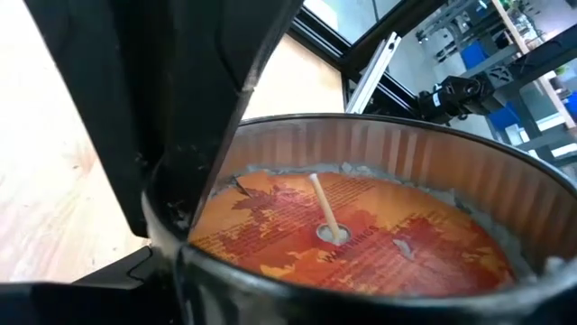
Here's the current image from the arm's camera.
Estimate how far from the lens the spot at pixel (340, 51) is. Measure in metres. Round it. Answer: 0.52 metres
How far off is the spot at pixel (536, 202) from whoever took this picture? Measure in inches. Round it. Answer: 4 inches
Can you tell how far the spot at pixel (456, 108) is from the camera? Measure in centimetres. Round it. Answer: 60 centimetres
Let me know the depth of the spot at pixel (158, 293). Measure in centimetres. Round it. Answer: 6 centimetres
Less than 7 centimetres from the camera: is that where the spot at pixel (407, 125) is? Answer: no
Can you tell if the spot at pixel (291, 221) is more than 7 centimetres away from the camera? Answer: yes
